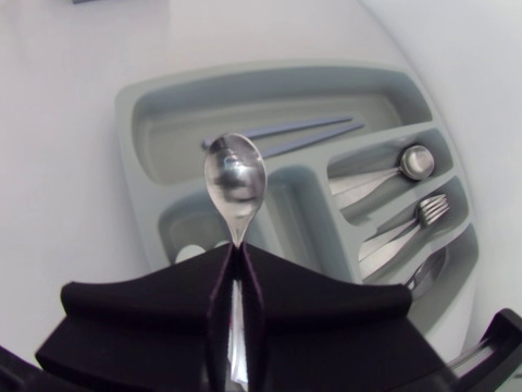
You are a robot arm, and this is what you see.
The spoon seen at (234,164) is how far from the camera, in meters?
Answer: around 0.097 m
The grey plastic drawer organizer seen at (178,109) is how far from the camera, in meters?
Answer: around 0.189 m
I'm about to grab the spoon seen at (234,164). How wide is it, in meters?
Answer: around 0.023 m
Give me a length estimate for the spoon seen at (234,164). I need it in meters.
Answer: around 0.038 m
